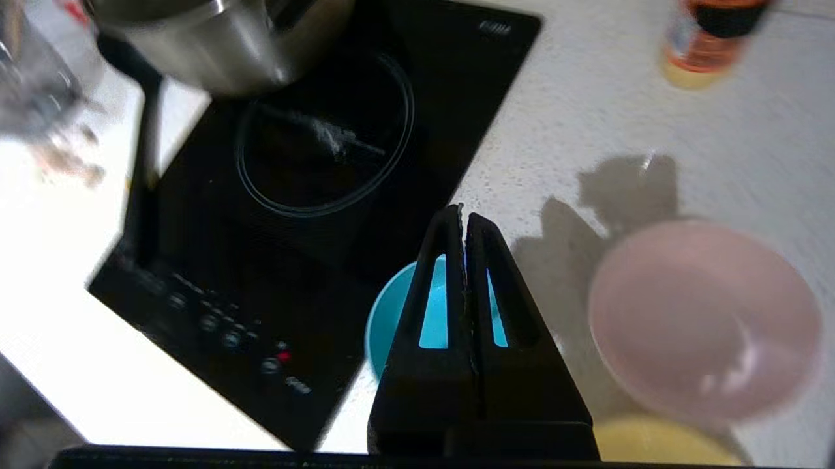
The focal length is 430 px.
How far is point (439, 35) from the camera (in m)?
0.40
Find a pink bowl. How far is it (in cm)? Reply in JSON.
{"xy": [705, 318], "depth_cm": 27.6}
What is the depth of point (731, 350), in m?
0.27
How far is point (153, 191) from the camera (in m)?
0.44
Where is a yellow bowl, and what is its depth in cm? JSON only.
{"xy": [659, 447], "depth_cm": 27.1}
